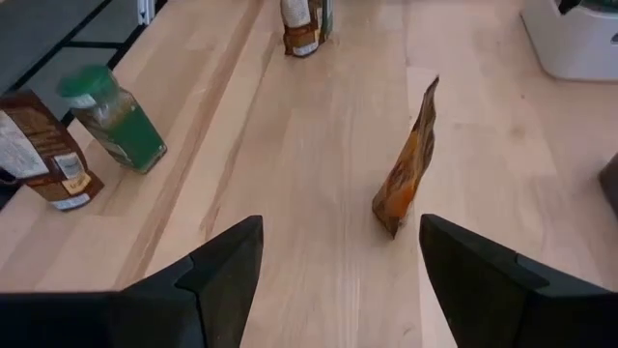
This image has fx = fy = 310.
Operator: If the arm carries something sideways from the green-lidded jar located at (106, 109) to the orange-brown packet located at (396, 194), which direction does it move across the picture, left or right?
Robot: right
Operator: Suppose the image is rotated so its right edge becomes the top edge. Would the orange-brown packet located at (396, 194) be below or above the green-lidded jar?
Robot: above
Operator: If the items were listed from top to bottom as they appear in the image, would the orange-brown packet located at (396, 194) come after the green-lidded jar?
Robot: yes
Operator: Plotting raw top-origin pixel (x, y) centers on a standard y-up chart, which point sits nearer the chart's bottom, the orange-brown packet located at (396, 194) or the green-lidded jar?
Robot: the green-lidded jar
